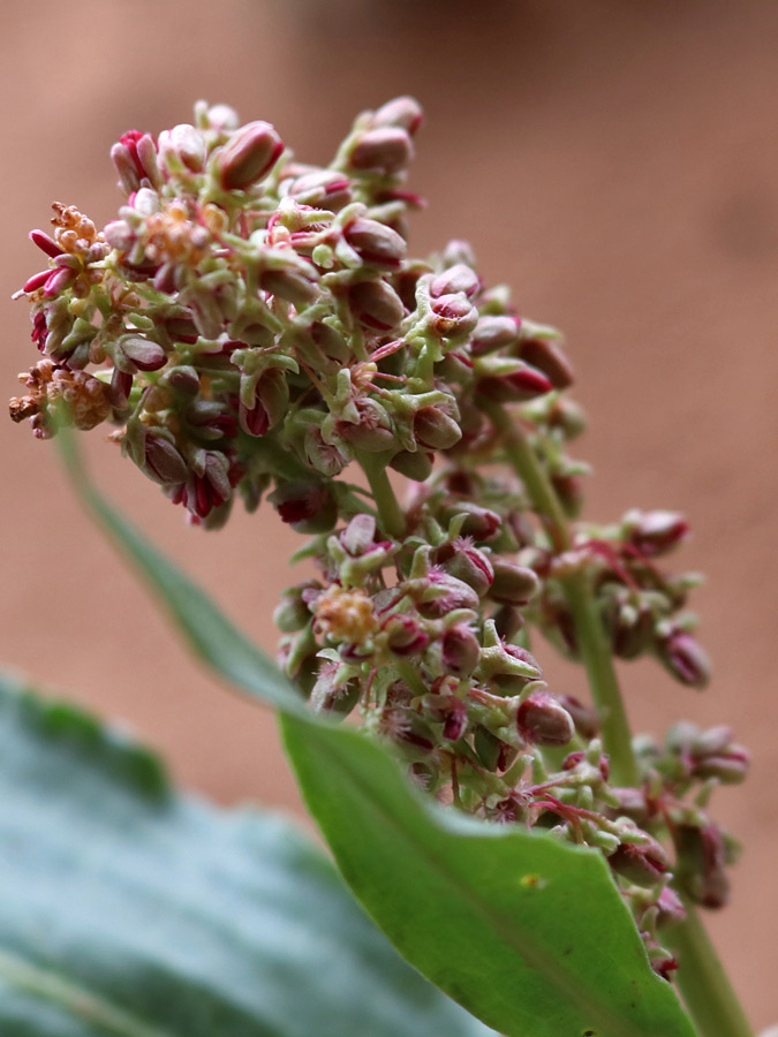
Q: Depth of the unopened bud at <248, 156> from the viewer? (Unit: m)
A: I'd estimate 0.066 m.
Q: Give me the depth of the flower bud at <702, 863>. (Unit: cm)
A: Roughly 8.2 cm from the viewpoint.
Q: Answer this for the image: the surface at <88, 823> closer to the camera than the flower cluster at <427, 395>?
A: No
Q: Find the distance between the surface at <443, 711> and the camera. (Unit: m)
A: Its depth is about 0.068 m.
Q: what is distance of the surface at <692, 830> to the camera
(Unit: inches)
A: Its depth is about 3.2 in.
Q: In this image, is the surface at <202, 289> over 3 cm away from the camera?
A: Yes
